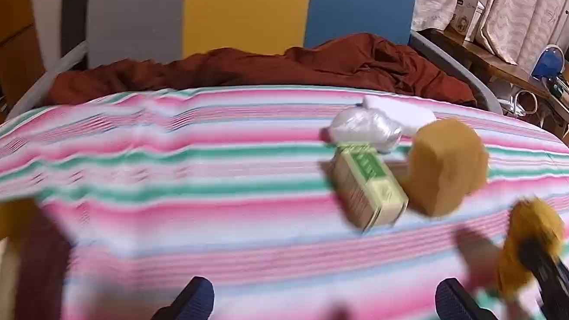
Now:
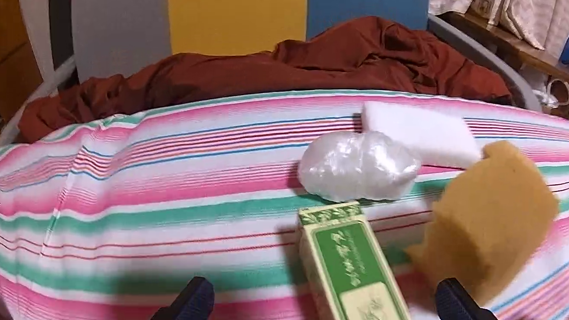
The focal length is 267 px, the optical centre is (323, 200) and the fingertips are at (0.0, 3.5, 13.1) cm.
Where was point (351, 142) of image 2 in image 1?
[363, 113]
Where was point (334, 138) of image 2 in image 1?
[352, 111]
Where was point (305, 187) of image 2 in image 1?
[334, 140]
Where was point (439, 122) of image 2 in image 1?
[415, 110]
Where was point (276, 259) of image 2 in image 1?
[319, 177]
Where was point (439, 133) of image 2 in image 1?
[415, 116]
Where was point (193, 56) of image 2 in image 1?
[235, 51]
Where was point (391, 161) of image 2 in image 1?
[386, 126]
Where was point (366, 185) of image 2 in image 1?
[371, 140]
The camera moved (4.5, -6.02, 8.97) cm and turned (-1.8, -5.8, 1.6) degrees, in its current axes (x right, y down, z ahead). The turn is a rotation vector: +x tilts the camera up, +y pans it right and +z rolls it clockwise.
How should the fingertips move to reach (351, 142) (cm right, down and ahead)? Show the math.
In image 1: (363, 113)
Lens distortion: too large to triangulate
Depth by eye ≈ 15.2 cm
Right of the camera = (x - centre x) × depth / focal length = (351 - 323) × 15.2 / 267 = 1.6 cm
Down from the camera = (y - centre y) × depth / focal length = (142 - 200) × 15.2 / 267 = -3.3 cm
Offset = (right, down, depth) - fingertips = (1.6, -3.3, 15.2) - (0.0, 3.5, 13.1) = (1.6, -6.8, 2.1) cm
Is that point where the fingertips would close? no
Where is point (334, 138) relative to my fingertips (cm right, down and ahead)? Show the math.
In image 1: (352, 111)
Lens distortion: small
Corrected for the turn = (352, 111) rotated by (1.8, 5.8, -1.6) degrees = (378, 99)
Disparity in x = 378 - 334 = 44 px
Pixels from centre = 378 - 323 = 55 px
Depth = (focal length × move right - pixels from centre × move ahead) / disparity = (267 × 4.5 - 55 × 8.97) / 44 = (1201.5 - 493.35) / 44 = 708.15 / 44 = 16.1 cm
Right of the camera = (x - centre x) × depth / focal length = (334 - 323) × 16.1 / 267 = 0.7 cm
Down from the camera = (y - centre y) × depth / focal length = (138 - 200) × 16.1 / 267 = -3.7 cm
Offset = (right, down, depth) - fingertips = (0.7, -3.7, 16.1) - (0.0, 3.5, 13.1) = (0.7, -7.2, 3.0) cm
Is that point where the fingertips would close? no
